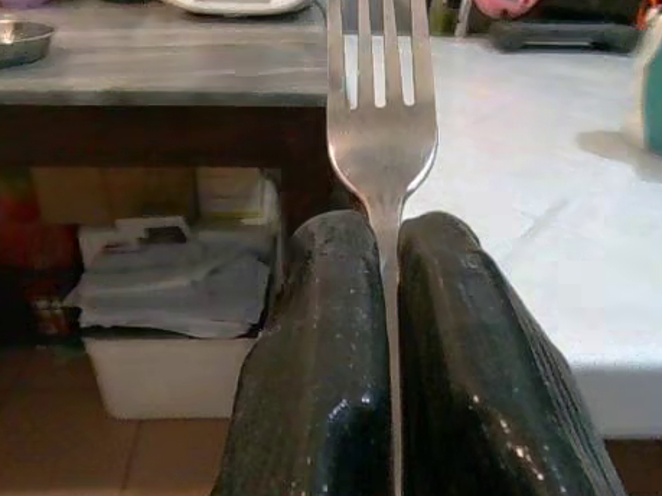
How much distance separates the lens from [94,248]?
1.171m

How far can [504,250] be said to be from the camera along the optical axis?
12.07 inches

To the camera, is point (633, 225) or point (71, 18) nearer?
point (633, 225)

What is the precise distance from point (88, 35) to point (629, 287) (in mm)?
748

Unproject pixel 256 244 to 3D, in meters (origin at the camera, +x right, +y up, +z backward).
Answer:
(-0.148, 0.009, -1.153)

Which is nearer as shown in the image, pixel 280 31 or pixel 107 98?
pixel 107 98

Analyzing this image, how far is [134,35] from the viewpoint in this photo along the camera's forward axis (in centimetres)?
78.1

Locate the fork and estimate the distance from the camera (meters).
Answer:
(382,143), 0.115 meters

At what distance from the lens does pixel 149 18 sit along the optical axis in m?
0.907

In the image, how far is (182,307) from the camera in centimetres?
101.1

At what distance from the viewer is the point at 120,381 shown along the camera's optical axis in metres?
1.088

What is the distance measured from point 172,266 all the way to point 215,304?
13.7 cm

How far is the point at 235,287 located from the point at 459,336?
1.013 meters

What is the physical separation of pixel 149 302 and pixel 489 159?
74.8cm

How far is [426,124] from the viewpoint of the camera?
117 mm

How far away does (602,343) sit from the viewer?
24.3 centimetres

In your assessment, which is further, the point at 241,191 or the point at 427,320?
the point at 241,191

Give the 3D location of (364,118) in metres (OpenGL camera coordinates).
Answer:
(0.007, 0.027, -0.118)
